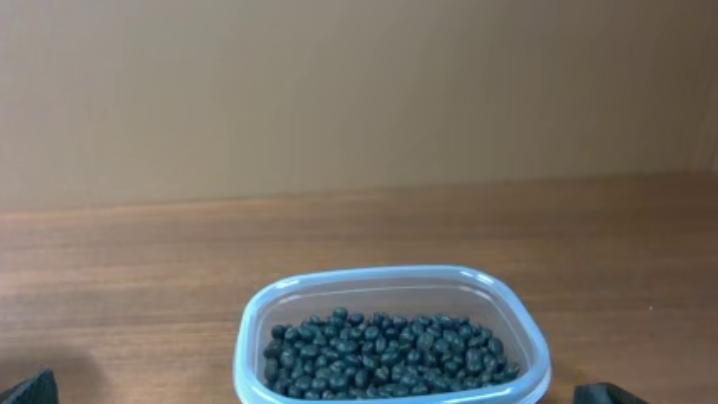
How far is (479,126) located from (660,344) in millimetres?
308

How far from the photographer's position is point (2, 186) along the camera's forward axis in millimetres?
592

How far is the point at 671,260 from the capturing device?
497mm

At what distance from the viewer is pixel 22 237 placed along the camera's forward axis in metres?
0.545

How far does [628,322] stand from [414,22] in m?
0.348

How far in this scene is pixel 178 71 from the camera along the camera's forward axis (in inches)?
22.14

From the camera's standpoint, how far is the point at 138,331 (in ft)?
1.329

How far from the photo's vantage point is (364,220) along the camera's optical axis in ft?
1.868

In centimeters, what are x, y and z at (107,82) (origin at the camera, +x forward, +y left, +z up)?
(55.9, 26.6, 12.6)

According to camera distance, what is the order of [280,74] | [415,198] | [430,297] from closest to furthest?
1. [430,297]
2. [280,74]
3. [415,198]

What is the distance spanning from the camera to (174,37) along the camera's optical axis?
54.7 cm

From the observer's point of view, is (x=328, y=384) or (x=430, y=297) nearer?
(x=328, y=384)

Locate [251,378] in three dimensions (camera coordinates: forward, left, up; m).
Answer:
(0.259, 0.052, -0.085)

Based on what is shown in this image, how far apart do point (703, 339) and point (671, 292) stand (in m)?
0.058

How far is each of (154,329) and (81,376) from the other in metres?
0.062

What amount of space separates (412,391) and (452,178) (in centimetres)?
39.7

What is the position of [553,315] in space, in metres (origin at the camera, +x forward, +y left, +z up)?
(0.423, -0.147, -0.087)

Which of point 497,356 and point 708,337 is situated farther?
point 708,337

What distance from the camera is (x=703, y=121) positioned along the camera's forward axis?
65.6 cm

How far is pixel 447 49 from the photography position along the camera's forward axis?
1.922ft

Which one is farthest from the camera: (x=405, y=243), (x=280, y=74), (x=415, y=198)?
(x=415, y=198)

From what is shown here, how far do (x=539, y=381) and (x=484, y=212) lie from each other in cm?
33.9
